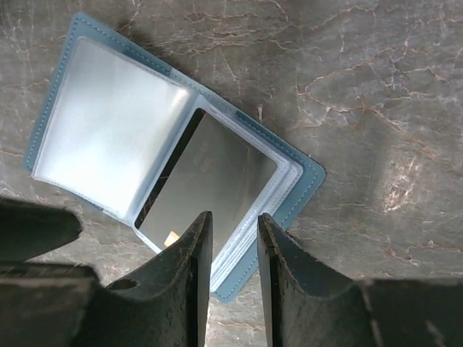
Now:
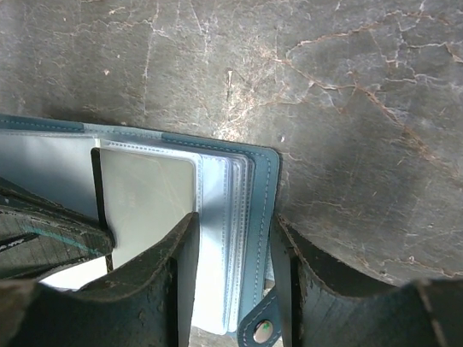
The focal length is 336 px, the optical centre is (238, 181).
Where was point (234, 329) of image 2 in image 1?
hidden
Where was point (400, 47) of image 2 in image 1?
[394, 74]
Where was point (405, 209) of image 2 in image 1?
[419, 201]
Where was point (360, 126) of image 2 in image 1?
[372, 138]
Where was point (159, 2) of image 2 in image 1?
[198, 60]
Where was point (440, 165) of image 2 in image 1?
[441, 160]
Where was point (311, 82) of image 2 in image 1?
[328, 108]
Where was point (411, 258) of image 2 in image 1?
[430, 242]
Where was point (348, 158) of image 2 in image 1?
[366, 164]
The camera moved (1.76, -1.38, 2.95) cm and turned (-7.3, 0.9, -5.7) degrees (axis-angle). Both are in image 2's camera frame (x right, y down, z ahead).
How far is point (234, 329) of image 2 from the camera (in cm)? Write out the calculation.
Same point in image 1: hidden, so can't triangulate
Depth by eye ≈ 17.4 cm
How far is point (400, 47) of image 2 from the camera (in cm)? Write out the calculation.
Same point in image 1: (394, 74)
Lens distortion: small
With the camera's turn undone = (394, 74) rotated by (7.3, -0.9, 5.7) degrees = (407, 43)
Parallax in x = 407 − 400 = 7 px, too small to triangulate
Depth by eye ≈ 11.8 cm
